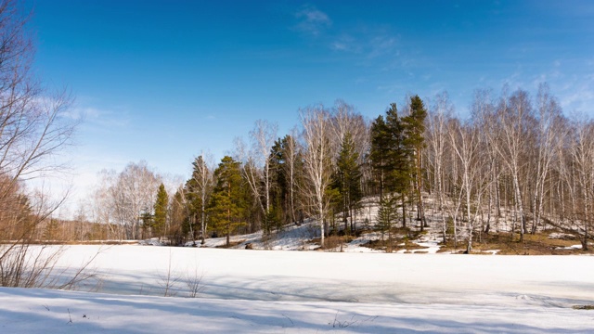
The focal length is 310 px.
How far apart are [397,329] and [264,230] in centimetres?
2884

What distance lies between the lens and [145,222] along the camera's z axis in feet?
156

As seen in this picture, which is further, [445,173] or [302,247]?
[445,173]

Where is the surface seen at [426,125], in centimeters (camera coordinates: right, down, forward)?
(1456, -465, 3478)

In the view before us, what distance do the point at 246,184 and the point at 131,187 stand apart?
60.6 ft

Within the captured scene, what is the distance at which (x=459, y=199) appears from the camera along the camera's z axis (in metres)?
20.6

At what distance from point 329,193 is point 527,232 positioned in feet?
54.2

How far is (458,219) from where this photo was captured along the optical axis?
28406mm

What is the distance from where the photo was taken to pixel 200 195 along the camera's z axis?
37906mm

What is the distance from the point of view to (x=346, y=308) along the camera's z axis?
174 inches

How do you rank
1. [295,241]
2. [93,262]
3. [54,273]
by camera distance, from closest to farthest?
1. [54,273]
2. [93,262]
3. [295,241]

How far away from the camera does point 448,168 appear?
40.2 m

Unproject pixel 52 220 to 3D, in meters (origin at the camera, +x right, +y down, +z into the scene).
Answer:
(-5.63, 1.23, 7.12)

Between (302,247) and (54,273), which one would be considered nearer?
(54,273)

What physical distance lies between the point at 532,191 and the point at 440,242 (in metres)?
17.0

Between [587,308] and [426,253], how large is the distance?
518 inches

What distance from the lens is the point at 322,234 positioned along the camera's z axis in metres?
24.3

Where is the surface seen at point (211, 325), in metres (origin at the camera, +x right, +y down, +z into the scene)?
(-0.86, 1.58, 3.09)

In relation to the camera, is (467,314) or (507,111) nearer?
(467,314)

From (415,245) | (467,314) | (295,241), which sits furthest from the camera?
(295,241)

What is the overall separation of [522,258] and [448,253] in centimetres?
414

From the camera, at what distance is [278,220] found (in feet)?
107

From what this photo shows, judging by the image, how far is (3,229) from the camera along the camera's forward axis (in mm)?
5855
